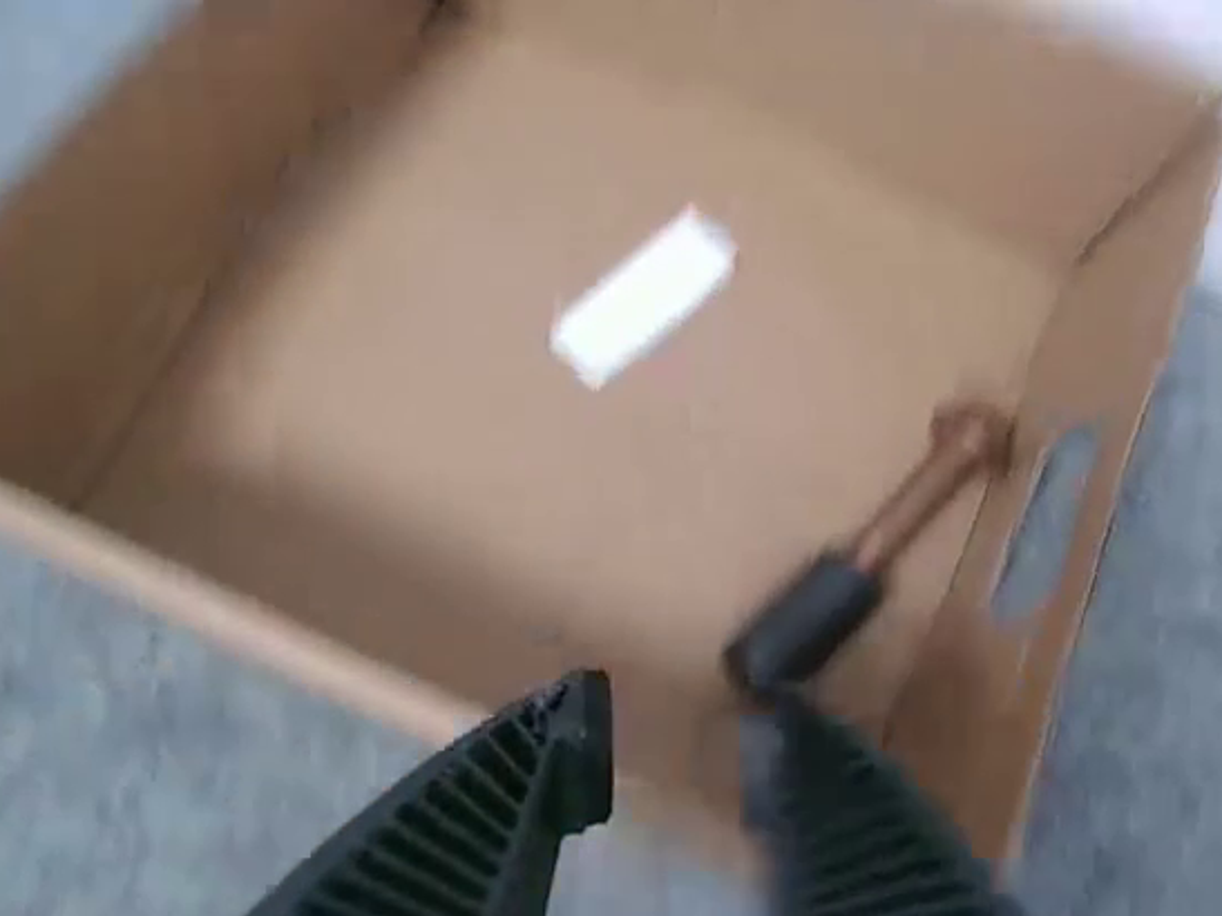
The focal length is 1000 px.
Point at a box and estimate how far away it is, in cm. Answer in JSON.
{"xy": [262, 392], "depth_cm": 22.6}
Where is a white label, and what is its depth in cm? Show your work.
Location: (619, 318)
Edge pixels: (618, 267), (672, 330)
Span in the image = sqrt((672 - 618)**2 + (330 - 267)**2) = 83 px
Real span ~ 2.1 cm
Distance from the camera = focal length * real span / span in the image = 1000 * 2.1 / 83 = 25.3 cm
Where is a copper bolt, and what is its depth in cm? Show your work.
Location: (968, 430)
Edge pixels: (886, 568), (991, 407)
Span in the image = sqrt((991 - 886)**2 + (568 - 407)**2) = 192 px
Real span ~ 4.5 cm
Distance from the camera = focal length * real span / span in the image = 1000 * 4.5 / 192 = 23.4 cm
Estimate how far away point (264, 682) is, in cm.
21.1
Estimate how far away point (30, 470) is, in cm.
19.8
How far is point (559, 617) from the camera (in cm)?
22.1
